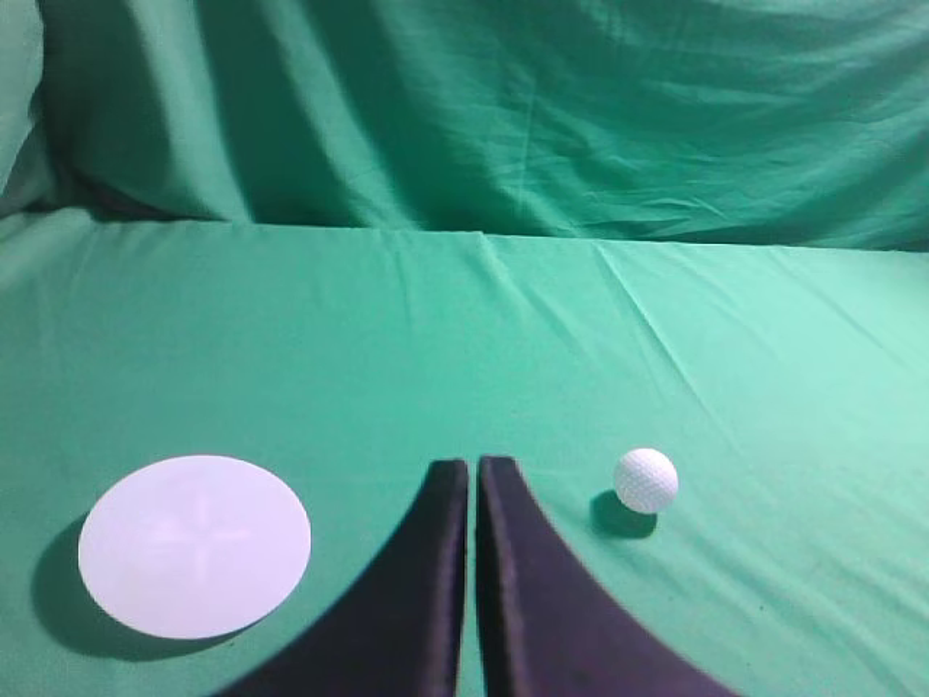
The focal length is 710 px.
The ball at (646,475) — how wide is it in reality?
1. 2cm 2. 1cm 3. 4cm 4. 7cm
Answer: 3
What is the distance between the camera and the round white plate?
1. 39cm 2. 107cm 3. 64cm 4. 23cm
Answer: 1
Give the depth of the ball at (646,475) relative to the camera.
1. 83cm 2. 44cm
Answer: 2
